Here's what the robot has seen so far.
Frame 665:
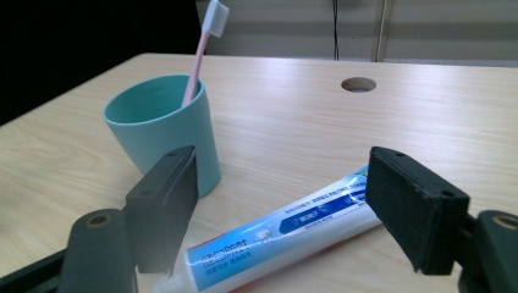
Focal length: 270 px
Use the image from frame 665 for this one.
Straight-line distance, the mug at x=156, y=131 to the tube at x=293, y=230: 123 mm.
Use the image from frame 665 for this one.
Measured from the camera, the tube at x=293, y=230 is 186 mm away.
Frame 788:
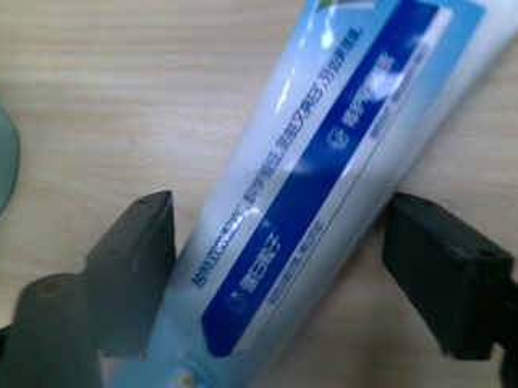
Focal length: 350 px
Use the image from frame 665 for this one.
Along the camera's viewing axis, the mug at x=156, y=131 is 196 mm out.
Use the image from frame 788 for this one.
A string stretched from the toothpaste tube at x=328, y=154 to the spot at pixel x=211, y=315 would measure 50 mm.
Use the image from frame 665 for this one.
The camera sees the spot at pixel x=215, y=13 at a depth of 226 mm.
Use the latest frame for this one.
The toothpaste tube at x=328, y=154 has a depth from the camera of 89 mm.
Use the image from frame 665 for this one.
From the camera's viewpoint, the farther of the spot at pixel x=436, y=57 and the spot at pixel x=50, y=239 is the spot at pixel x=436, y=57.
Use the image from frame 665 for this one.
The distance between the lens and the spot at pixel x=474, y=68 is 381 mm.
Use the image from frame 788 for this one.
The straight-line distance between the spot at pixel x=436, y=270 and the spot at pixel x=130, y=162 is 102 mm.
